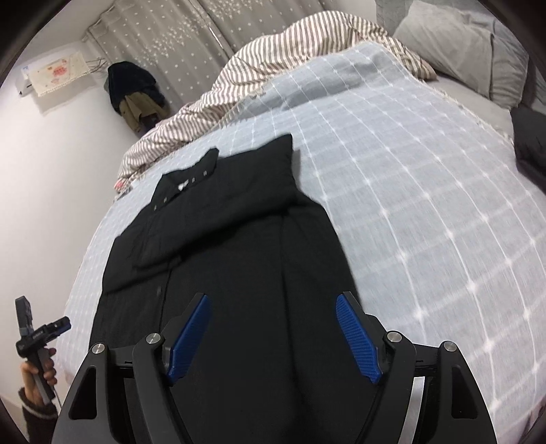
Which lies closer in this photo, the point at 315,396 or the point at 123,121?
the point at 315,396

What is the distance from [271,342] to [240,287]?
0.299ft

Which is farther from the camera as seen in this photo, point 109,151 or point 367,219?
point 109,151

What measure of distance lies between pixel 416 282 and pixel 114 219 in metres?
1.101

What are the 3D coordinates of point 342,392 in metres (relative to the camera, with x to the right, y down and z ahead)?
(0.065, 0.146, 0.151)

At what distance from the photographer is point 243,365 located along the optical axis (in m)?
0.206

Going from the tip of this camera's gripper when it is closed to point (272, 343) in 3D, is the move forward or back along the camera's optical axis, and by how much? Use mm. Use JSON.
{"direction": "forward", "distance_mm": 84}

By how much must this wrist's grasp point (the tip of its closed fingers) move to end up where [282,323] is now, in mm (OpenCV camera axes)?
(9, 59, 94)

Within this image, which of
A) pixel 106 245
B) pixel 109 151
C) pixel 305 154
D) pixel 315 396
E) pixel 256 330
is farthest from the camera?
pixel 109 151

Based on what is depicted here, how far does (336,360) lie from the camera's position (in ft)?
0.578

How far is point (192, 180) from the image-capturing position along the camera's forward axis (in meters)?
0.561

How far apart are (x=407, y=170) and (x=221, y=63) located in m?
2.651

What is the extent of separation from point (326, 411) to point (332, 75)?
0.871 m

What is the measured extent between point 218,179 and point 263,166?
0.120m

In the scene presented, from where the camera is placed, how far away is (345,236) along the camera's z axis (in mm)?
270

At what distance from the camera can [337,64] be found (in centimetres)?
55.0

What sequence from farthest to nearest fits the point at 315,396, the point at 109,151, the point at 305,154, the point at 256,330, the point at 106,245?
the point at 109,151
the point at 106,245
the point at 305,154
the point at 256,330
the point at 315,396

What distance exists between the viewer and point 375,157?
0.336 meters

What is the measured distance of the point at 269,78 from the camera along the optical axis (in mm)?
690

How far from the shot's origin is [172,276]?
0.356 meters

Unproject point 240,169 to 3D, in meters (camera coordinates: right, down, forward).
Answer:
(-0.070, -0.145, 0.433)

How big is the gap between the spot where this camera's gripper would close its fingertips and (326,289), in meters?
0.118

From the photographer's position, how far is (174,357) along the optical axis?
0.207 feet

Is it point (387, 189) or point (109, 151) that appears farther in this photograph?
point (109, 151)

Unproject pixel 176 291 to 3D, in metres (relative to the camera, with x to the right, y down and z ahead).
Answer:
(-0.165, 0.093, 0.328)

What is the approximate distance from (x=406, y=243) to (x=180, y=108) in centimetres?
297.6

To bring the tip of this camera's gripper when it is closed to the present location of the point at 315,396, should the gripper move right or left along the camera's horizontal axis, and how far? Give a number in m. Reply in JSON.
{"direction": "right", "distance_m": 0.040}
